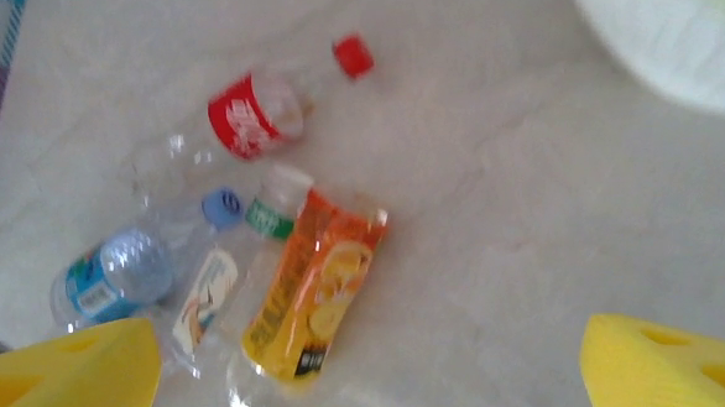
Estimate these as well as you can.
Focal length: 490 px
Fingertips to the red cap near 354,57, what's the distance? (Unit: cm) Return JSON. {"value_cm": 27}
